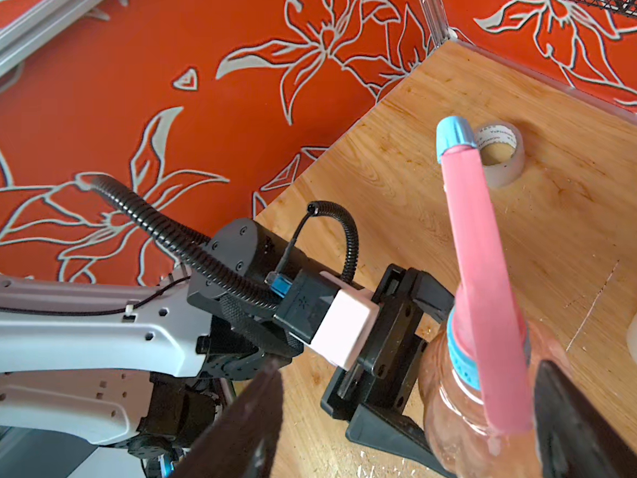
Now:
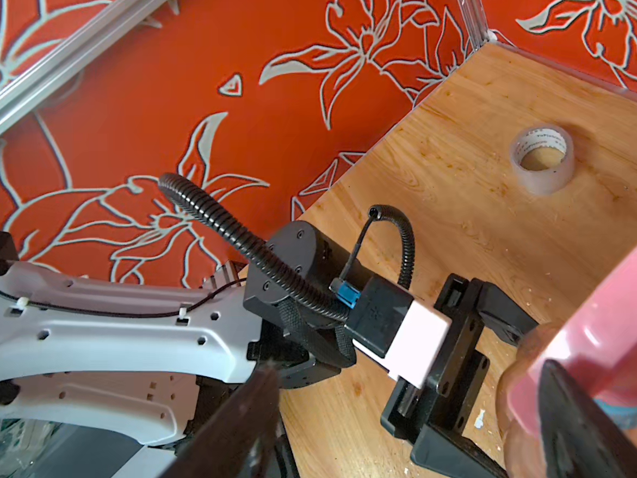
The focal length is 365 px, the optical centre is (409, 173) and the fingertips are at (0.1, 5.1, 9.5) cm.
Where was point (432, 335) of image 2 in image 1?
[357, 321]
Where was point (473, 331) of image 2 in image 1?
[409, 317]
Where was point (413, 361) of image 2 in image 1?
[339, 346]
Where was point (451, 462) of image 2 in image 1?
[382, 437]
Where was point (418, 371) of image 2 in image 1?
[348, 351]
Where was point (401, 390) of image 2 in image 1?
[340, 375]
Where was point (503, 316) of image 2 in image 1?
[434, 301]
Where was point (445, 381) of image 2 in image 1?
[380, 364]
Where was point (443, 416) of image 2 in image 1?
[382, 397]
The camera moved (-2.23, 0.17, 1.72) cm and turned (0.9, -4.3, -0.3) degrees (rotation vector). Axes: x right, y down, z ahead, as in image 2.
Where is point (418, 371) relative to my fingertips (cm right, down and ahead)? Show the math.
In image 1: (348, 351)
Lens distortion: small
With the camera's turn undone = (348, 351) rotated by (-0.9, 4.3, 0.3) degrees = (375, 356)
Parallax in x = 375 - 418 = -43 px
Pixels from centre = 375 - 409 = -34 px
Depth = (focal length * move right - pixels from centre * move ahead) / parallax = (365 * (-2.23) - (-34) * 1.72) / (-43) = (-813.95 - (-58.48)) / (-43) = -755.47 / (-43) = 17.6 cm
Right of the camera ~ 0.4 cm
Down from the camera ~ 8.9 cm
From the fingertips = (right, down, depth) - fingertips = (0.4, 8.9, 17.6) - (0.1, 5.1, 9.5) = (0.3, 3.8, 8.1) cm
Is that point where the fingertips would close? no
